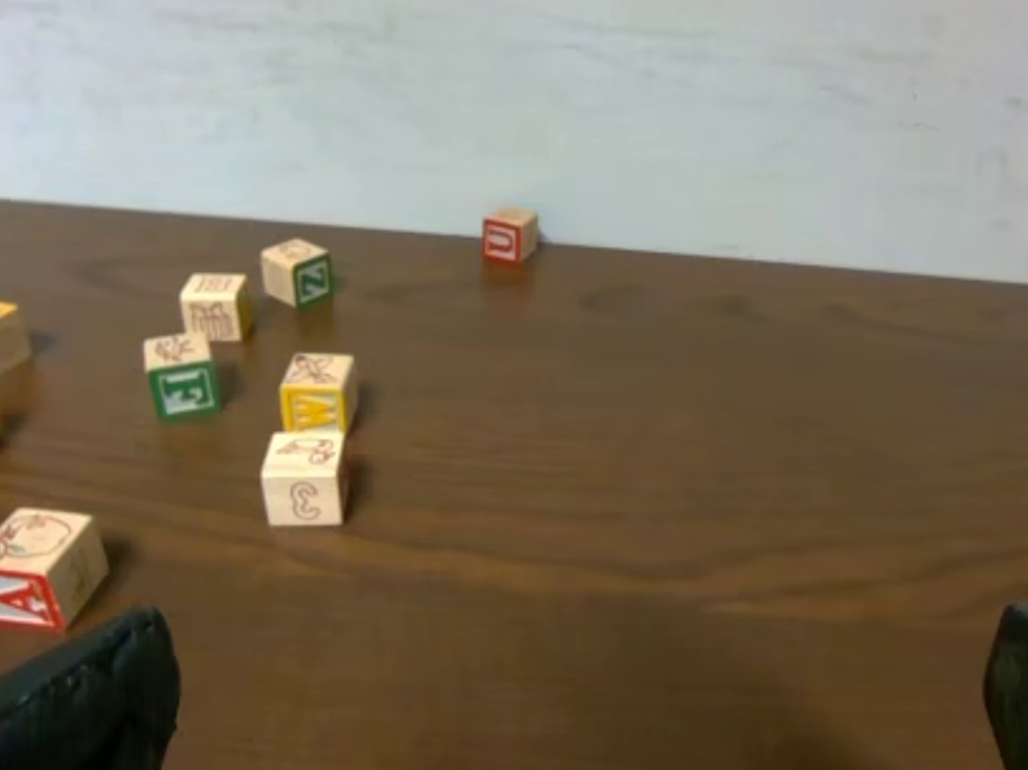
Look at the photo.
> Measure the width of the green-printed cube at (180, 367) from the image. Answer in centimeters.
Best guess: 2.9 centimeters.
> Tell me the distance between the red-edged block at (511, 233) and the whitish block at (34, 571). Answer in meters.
About 0.359 meters.
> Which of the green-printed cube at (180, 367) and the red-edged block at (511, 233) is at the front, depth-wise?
That's the green-printed cube.
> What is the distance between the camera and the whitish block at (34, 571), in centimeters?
Roughly 27.5 centimeters.
